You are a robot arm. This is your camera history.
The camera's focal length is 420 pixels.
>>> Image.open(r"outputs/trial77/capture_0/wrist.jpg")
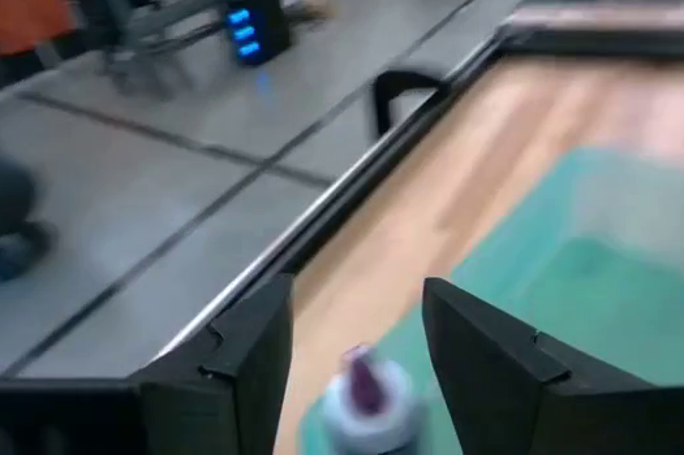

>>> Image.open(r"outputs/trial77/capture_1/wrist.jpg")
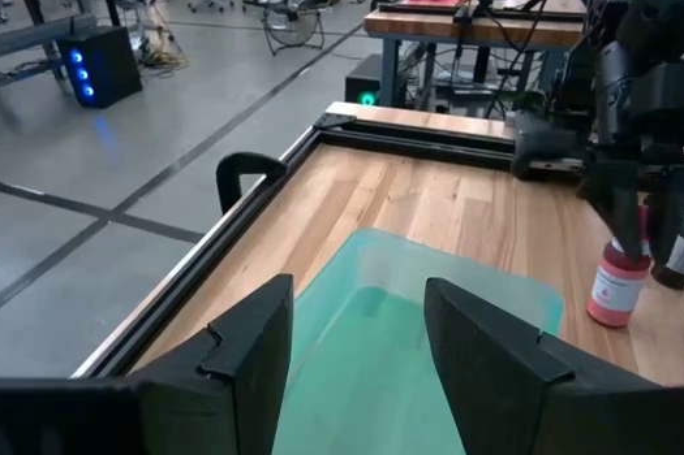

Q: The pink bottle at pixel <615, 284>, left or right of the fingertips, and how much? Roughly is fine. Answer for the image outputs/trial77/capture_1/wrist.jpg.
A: Close to 9 in right.
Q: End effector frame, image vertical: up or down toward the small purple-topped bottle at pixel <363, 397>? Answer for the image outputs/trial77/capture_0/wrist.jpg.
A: Down, in its own frame.
